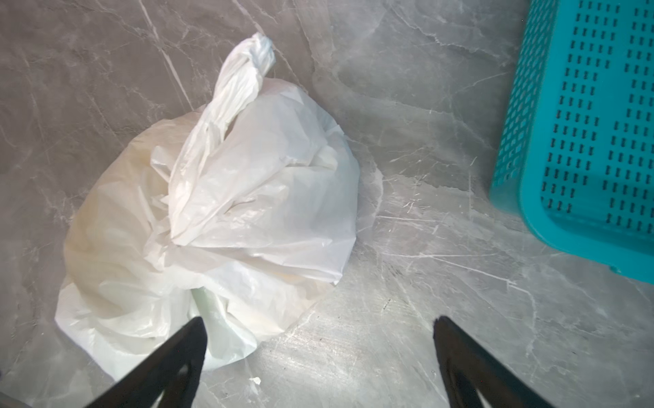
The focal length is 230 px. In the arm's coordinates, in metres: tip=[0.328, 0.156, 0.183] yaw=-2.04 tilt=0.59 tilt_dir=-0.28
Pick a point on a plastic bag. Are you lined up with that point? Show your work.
Plastic bag: at (212, 227)
Where the gripper would land: (336, 276)
Offset right in the picture ≈ -0.080 m
Offset up in the picture ≈ 0.039 m
Picture right, in the arm's axes = (cos(yaw), sin(yaw)) = (cos(-2.04), sin(-2.04)) = (-0.452, -0.892)
Picture up, in the arm's axes = (-sin(yaw), cos(yaw)) = (0.892, -0.452)
Move = offset right × picture right + offset up × picture up = -0.080 × (-0.452, -0.892) + 0.039 × (0.892, -0.452) = (0.071, 0.054) m
Target = tip + move = (0.328, 0.156) + (0.071, 0.054) = (0.399, 0.210) m
Length of the move = √(0.071² + 0.054²) = 0.089 m
Lined up (within 0.02 m)? 0.089 ≥ 0.02, so no
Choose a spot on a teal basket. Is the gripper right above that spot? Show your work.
Teal basket: at (573, 177)
Where the gripper would land: (336, 276)
Offset right in the picture ≈ 0.247 m
Offset up in the picture ≈ 0.090 m
Picture right, in the arm's axes = (cos(yaw), sin(yaw)) = (cos(-2.04), sin(-2.04)) = (-0.452, -0.892)
Picture up, in the arm's axes = (-sin(yaw), cos(yaw)) = (0.892, -0.452)
Move = offset right × picture right + offset up × picture up = 0.247 × (-0.452, -0.892) + 0.090 × (0.892, -0.452) = (-0.031, -0.261) m
Target = tip + move = (0.328, 0.156) + (-0.031, -0.261) = (0.297, -0.105) m
Length of the move = √((-0.031)² + (-0.261)²) = 0.263 m
Lined up (within 0.02 m)? 0.263 ≥ 0.02, so no
